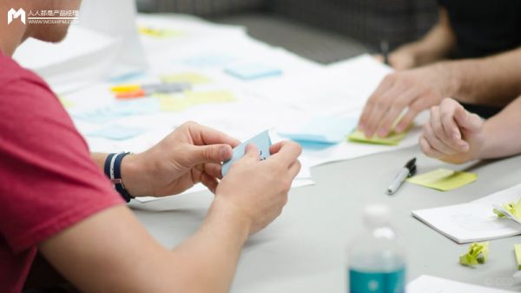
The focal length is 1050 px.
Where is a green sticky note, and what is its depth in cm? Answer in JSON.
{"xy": [444, 179], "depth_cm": 127.9}
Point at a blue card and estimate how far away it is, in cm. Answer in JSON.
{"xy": [324, 129], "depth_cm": 142.9}
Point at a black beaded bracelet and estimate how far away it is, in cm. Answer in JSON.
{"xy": [116, 174], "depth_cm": 125.3}
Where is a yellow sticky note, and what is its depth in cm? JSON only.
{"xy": [193, 99], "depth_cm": 161.0}
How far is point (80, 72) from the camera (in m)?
1.711
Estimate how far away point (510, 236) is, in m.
1.144
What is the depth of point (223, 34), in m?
2.024
